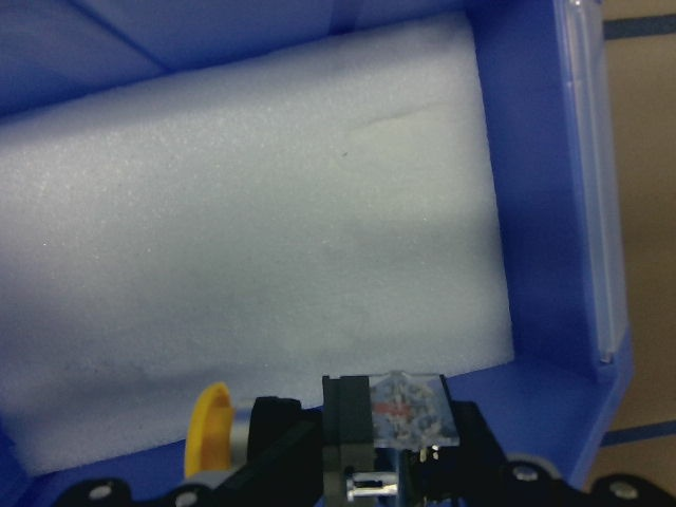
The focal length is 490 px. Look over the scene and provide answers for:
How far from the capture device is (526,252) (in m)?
0.225

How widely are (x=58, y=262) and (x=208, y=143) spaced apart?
8.6 centimetres

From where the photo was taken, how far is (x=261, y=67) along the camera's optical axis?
210 mm

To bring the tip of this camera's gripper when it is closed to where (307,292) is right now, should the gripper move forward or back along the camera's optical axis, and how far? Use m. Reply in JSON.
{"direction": "forward", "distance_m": 0.070}

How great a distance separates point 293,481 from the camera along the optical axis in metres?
0.116

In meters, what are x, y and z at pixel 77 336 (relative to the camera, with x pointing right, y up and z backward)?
(-0.121, -0.037, -0.225)

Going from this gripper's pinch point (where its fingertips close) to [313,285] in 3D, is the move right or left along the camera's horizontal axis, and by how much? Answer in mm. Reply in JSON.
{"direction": "left", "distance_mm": 26}

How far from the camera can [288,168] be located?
8.61 inches

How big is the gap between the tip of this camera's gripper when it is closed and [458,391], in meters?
0.085

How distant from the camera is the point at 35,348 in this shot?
0.224m

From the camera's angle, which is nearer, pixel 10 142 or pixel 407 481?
pixel 407 481

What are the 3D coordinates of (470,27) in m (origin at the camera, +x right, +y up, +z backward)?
(0.057, 0.100, -0.215)

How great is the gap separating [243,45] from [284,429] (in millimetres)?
146

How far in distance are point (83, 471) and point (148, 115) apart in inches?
6.72

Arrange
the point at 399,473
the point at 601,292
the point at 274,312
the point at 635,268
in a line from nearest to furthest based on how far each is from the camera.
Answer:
the point at 399,473
the point at 601,292
the point at 274,312
the point at 635,268

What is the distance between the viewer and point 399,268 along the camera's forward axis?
0.232 meters

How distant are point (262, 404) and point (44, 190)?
0.140m

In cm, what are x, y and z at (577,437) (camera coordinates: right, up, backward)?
(8.9, -6.9, -18.5)

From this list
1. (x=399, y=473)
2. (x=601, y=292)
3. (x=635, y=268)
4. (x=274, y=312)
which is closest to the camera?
(x=399, y=473)

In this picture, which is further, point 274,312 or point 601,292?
point 274,312

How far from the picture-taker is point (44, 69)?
16.7 centimetres

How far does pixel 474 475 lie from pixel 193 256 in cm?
15.5

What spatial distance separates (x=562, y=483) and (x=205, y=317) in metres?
0.166

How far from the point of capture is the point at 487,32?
21.0cm

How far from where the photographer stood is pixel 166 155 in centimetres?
21.3

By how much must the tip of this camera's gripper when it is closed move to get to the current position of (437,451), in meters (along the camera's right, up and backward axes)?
(0.013, 0.005, 0.030)

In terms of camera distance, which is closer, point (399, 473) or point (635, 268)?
point (399, 473)
